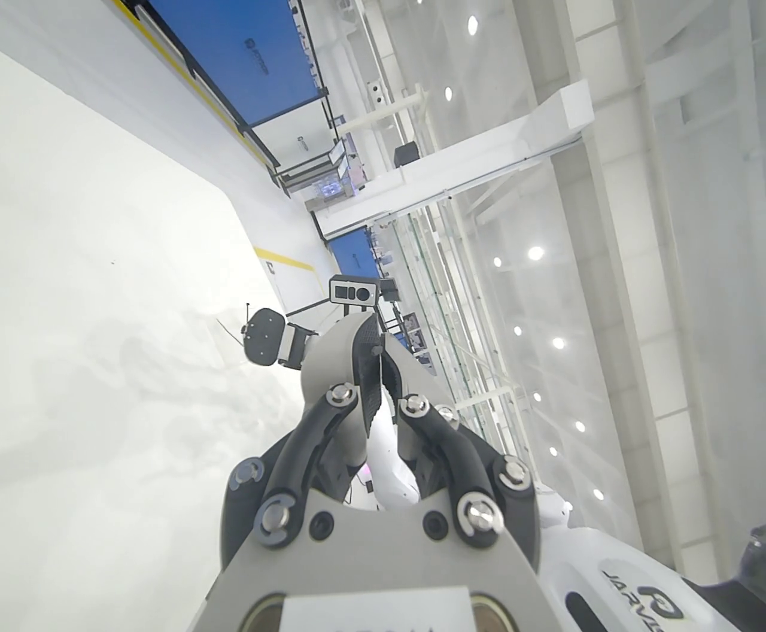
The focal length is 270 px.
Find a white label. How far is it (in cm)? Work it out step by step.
Position in the image: (432, 608)
Edges: (283, 609), (471, 609)
Size in pixels = 471 - 283 = 188 px
Actual size ≈ 3.5 cm
Distance = focal length · actual size / size in pixels = 270 · 3.5 / 188 = 5.0 cm
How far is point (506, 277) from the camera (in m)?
4.447
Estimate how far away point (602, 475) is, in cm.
398.8
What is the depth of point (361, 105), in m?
4.147
